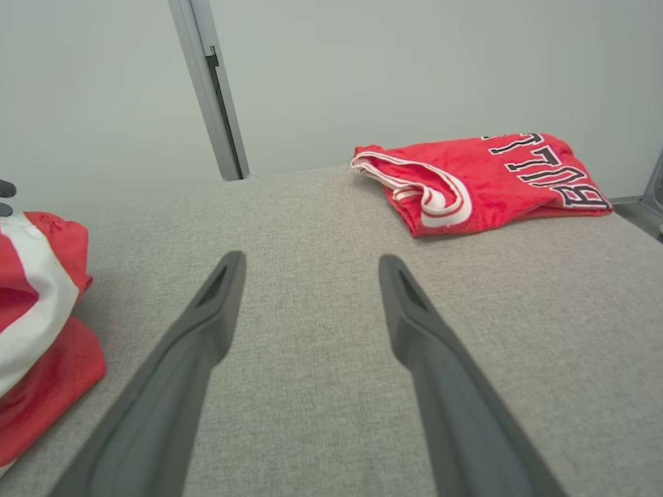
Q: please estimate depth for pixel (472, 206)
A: approx. 306 mm
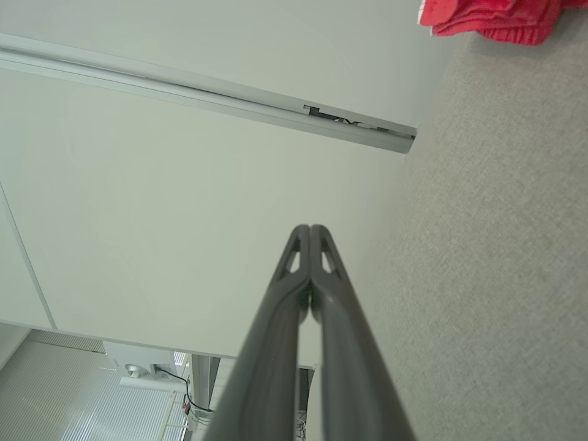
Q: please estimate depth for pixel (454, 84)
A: approx. 299 mm
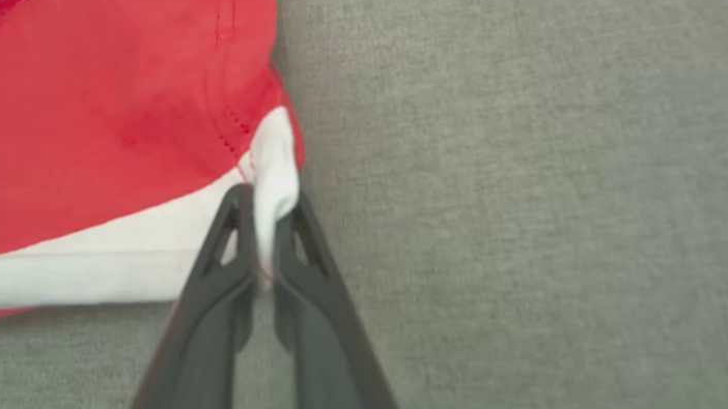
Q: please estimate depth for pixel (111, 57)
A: approx. 176 mm
